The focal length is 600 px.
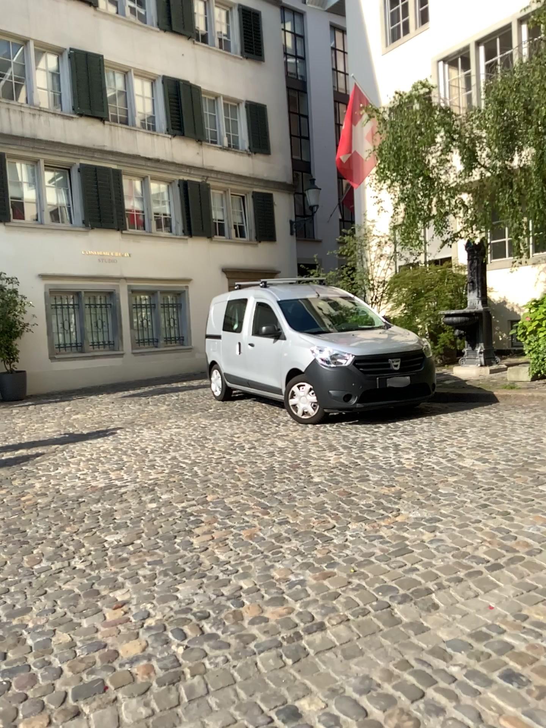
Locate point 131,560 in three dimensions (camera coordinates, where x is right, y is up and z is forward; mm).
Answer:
(-818, -1132, 3453)

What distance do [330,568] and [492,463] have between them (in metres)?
2.06

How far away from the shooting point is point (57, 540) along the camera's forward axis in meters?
3.84

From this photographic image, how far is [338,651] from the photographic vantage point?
2.42m

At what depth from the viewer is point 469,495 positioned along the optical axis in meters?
4.00

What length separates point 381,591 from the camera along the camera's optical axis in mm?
2857

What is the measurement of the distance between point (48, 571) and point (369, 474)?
239 cm

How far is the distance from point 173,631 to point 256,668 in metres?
0.47

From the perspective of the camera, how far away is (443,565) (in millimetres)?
3051

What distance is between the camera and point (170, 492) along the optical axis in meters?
4.73

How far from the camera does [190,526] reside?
3930 millimetres

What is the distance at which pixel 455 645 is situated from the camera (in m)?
2.39

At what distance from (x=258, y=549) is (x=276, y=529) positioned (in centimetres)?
30

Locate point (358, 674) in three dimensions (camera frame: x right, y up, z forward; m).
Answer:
(0.32, -1.17, 2.27)

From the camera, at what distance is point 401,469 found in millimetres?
4715

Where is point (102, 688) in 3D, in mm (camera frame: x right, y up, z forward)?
(-653, -1240, 2299)
